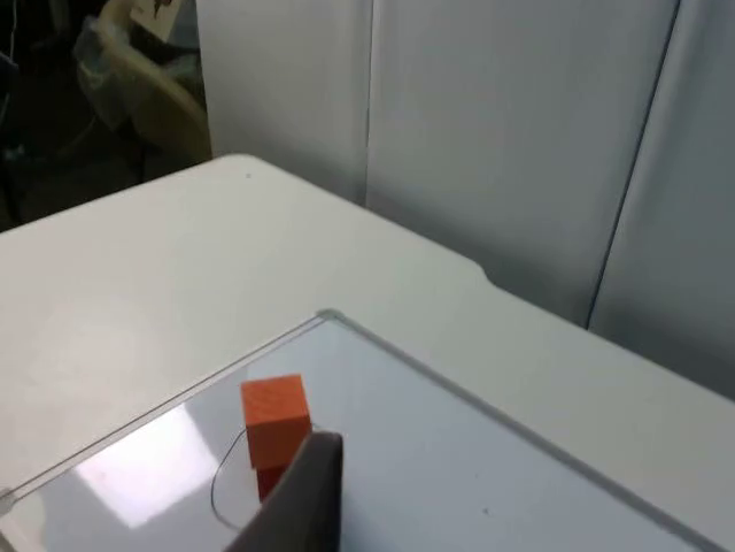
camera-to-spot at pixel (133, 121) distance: 208.1 cm
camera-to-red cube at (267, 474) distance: 56.4 cm
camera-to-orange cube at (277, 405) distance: 53.8 cm
